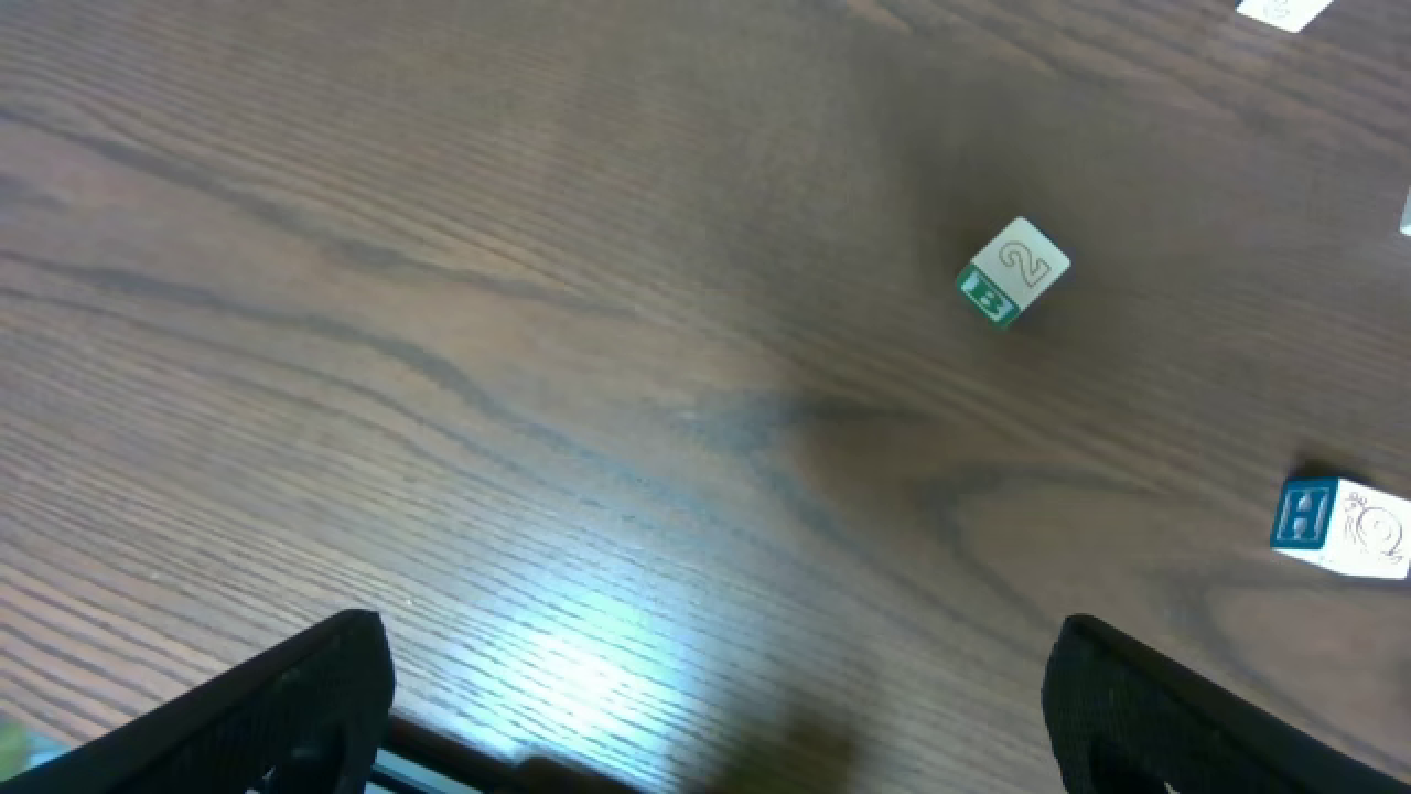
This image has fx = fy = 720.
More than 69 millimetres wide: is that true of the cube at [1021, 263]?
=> Nope
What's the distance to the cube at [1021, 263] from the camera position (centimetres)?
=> Looking through the camera, the cube at [1021, 263] is about 29.5 centimetres away.
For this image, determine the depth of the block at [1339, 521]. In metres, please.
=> Looking through the camera, the block at [1339, 521] is about 0.269 metres away.
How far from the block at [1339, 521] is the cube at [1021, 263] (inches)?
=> Measured point to point, the cube at [1021, 263] and the block at [1339, 521] are 6.0 inches apart.
